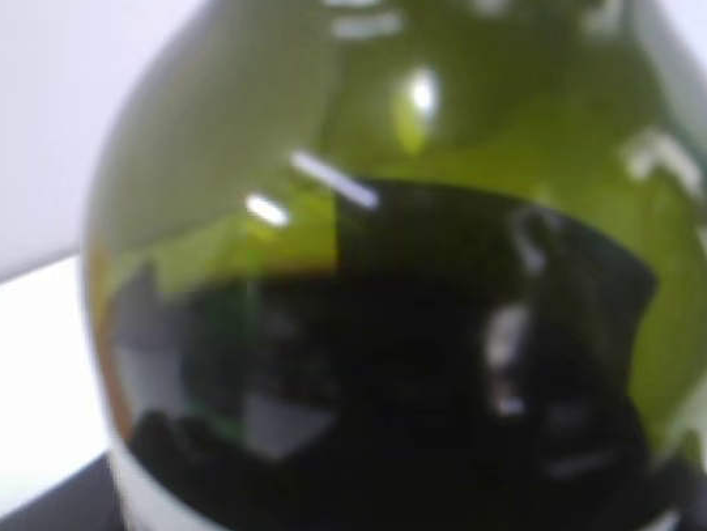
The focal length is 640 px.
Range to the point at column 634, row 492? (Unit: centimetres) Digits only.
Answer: 8.5
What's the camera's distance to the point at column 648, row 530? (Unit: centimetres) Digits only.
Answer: 7.8
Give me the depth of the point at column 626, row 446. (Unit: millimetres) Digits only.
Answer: 90
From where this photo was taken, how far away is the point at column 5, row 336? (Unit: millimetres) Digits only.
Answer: 252
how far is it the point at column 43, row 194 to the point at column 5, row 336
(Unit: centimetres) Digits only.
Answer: 8.4
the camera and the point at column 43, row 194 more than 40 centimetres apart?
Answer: No
